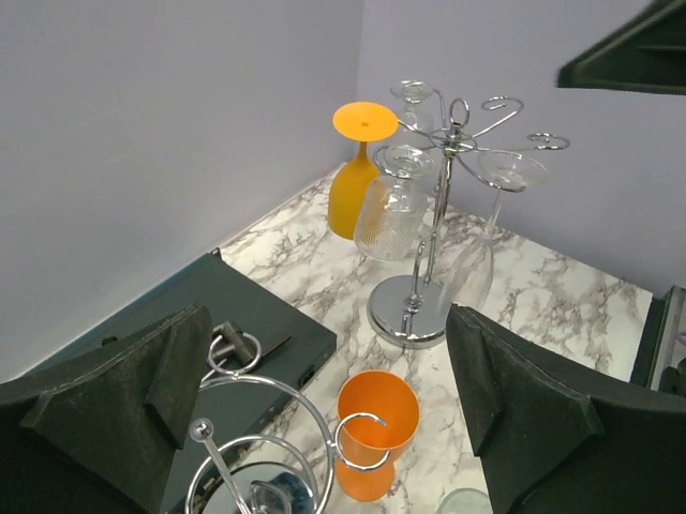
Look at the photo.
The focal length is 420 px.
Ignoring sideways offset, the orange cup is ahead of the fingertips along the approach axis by 106 mm.
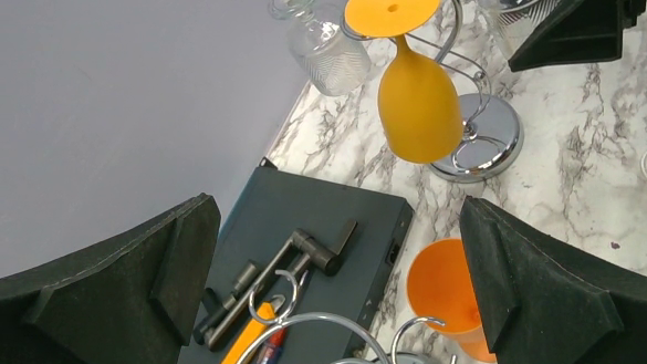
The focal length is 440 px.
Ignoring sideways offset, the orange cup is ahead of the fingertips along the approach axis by 89 mm.
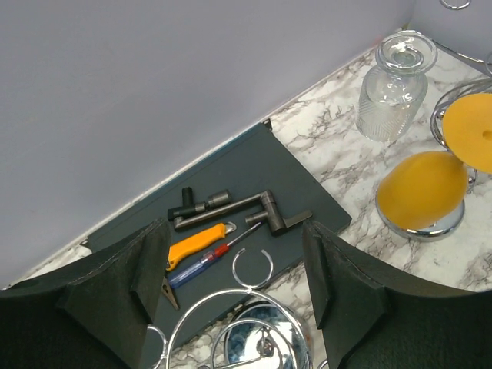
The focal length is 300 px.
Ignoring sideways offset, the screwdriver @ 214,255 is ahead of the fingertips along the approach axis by 168 mm.
